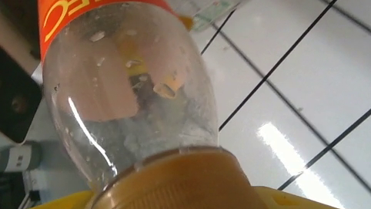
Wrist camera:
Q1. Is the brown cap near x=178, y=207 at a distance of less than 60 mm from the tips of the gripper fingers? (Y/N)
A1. Y

